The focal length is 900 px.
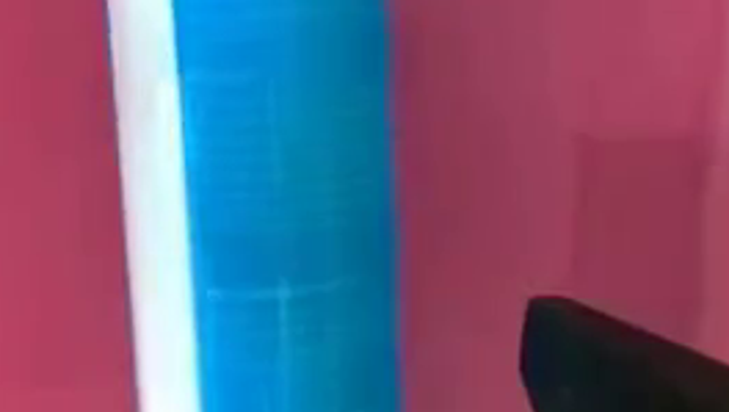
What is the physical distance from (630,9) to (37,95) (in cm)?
11.6

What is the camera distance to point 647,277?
18.6 cm

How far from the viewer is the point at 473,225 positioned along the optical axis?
7.21 inches

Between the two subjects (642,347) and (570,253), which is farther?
(570,253)

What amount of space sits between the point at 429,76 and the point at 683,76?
0.149ft

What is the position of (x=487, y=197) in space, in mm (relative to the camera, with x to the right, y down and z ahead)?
(23, -2, 182)

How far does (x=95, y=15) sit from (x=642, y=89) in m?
0.11

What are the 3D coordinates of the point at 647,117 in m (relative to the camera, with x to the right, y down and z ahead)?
(0.051, -0.017, 0.181)

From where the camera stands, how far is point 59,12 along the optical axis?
6.83 inches

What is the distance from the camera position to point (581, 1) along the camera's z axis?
6.96 inches

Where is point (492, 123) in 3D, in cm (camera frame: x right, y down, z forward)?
(2.3, -1.6, 18.0)

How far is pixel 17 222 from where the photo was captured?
18.0 centimetres

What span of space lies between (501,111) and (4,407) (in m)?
0.12

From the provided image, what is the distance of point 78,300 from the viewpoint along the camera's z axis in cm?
18.3

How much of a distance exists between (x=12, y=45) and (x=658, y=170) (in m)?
0.13

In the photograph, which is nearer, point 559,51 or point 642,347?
point 642,347

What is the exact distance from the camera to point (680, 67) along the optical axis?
180 millimetres

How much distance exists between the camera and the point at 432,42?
0.18 metres

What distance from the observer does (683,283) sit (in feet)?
0.61

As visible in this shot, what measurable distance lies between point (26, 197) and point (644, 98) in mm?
123
